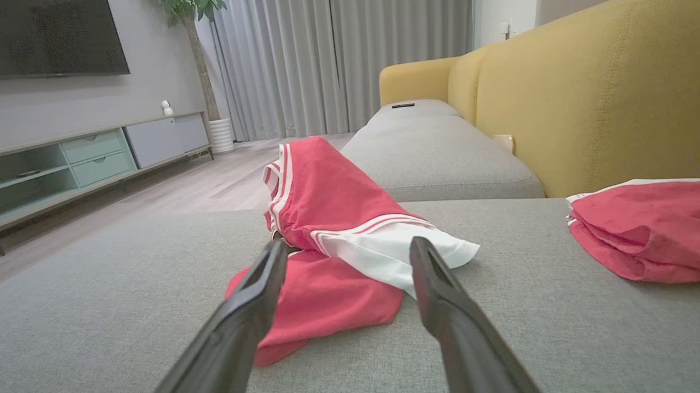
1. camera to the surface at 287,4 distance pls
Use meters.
3.66
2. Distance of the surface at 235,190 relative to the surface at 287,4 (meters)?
2.69
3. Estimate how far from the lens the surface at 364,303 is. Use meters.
0.23
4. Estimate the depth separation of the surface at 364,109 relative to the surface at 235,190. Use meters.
1.84
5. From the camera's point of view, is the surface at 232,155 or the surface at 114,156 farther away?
surface at 232,155
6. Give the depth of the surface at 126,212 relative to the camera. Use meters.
1.91
